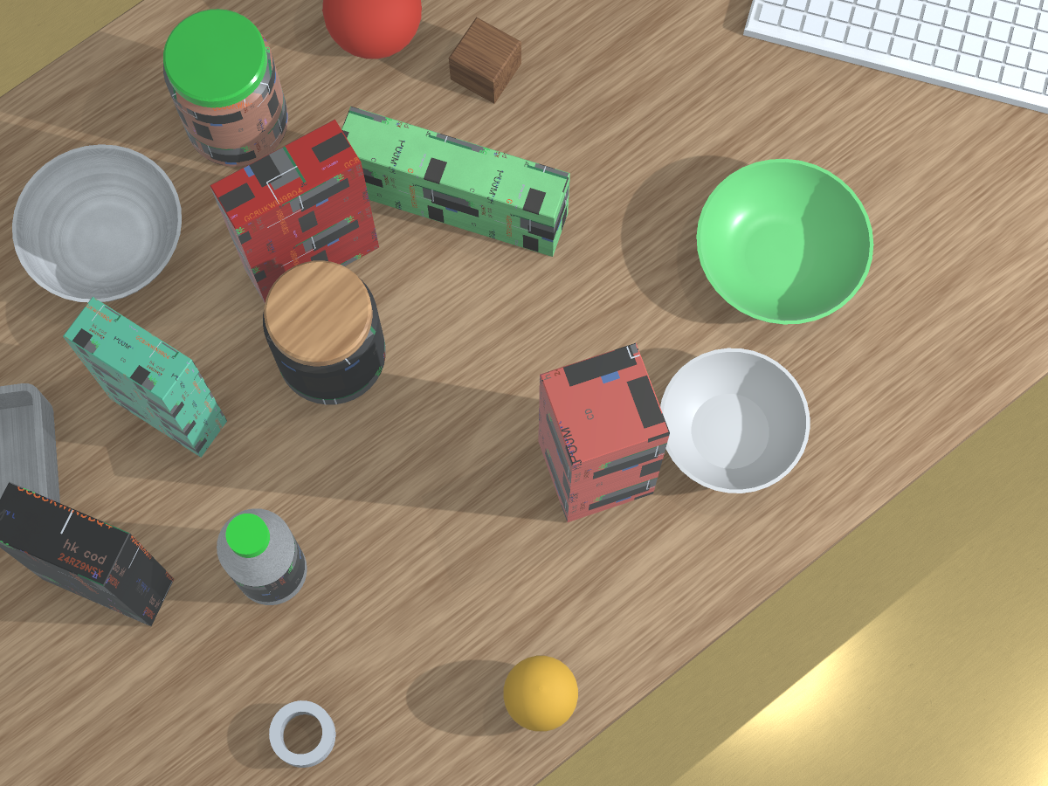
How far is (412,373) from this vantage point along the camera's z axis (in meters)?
1.521

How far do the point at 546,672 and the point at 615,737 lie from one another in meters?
0.822

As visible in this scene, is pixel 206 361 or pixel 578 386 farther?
pixel 206 361

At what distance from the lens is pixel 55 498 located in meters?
1.476

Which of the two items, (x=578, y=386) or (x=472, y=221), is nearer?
(x=578, y=386)

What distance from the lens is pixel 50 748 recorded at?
4.714ft

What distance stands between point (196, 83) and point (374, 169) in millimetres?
153

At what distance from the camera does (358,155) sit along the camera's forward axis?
1.481 m

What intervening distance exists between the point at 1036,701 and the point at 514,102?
1.057 metres

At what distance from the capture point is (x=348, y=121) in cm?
148.9

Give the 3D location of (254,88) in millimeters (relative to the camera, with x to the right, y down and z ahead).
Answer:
(-210, -237, 1466)

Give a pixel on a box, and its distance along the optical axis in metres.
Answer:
(459, 182), 1.474 metres

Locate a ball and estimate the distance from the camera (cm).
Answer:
(541,693), 139.1 cm

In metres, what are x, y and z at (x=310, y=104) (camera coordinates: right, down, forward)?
(-0.180, -0.244, 1.588)

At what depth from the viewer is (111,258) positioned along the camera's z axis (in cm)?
154.5

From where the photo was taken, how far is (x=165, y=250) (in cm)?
153.0

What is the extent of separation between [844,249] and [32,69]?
1.307 m

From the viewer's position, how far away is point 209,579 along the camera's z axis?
1.473 m

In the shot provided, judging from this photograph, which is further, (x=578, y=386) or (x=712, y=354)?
(x=712, y=354)
